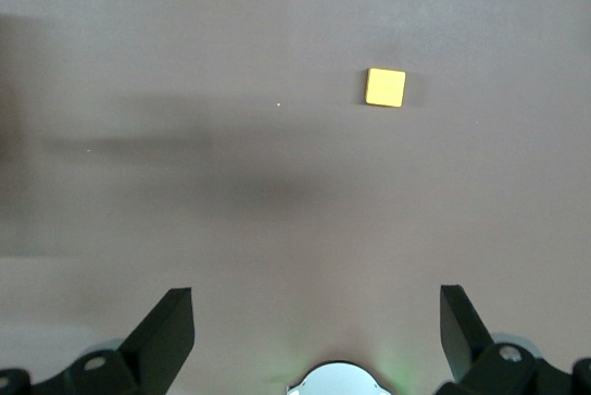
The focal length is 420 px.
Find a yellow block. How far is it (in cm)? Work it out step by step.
Pixel: (384, 87)
Edge pixels: (368, 85), (403, 89)
Size in pixels = sqrt((403 - 368)^2 + (89 - 85)^2) = 35 px
Real size: about 5.0 cm
Distance from the camera = focal length * real size / size in pixels = 420 * 5.0 / 35 = 60.0 cm
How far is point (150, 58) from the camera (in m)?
0.632
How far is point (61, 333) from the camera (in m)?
0.730
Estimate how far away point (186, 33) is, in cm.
62.3
